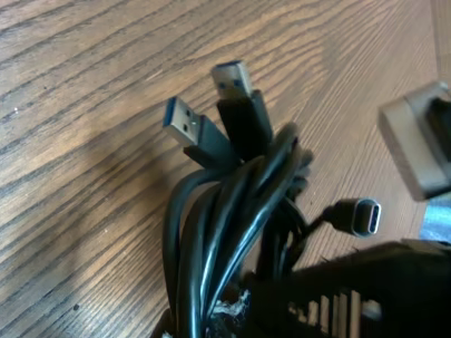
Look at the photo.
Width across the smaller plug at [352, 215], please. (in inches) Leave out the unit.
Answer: 0.6
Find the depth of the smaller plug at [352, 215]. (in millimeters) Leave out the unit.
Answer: 150
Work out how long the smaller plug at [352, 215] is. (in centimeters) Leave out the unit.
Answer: 2.2
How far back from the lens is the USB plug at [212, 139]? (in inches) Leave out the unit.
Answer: 5.5
